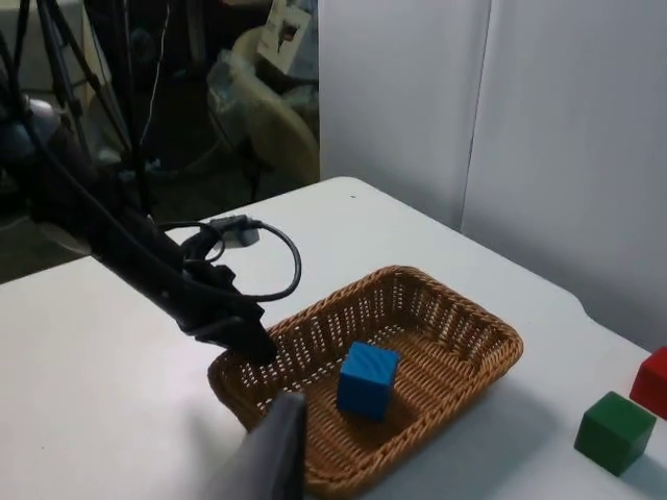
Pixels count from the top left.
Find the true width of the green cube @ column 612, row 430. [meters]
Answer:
0.068 m.
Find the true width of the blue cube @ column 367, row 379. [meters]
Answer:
0.053 m.
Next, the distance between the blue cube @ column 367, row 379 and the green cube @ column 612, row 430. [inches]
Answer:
9.1 in.
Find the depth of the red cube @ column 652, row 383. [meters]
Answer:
0.673 m.
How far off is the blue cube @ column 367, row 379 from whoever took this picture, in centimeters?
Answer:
61.9 cm.
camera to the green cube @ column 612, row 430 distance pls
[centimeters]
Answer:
59.5 cm.
